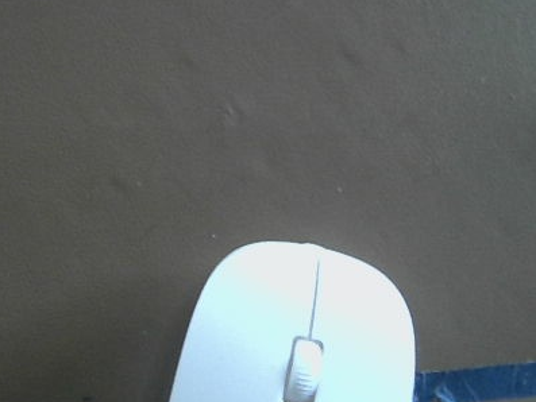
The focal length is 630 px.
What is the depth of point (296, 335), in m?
0.14
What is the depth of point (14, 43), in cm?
15.8
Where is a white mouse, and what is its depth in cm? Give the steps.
Pixel: (295, 377)
Edges: (181, 356), (413, 356)
Size in pixels = 413 - 181 = 232 px
True size ≈ 5.3 cm
Distance = focal length · true size / size in pixels = 630 · 5.3 / 232 = 14.4 cm
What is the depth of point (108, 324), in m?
0.17
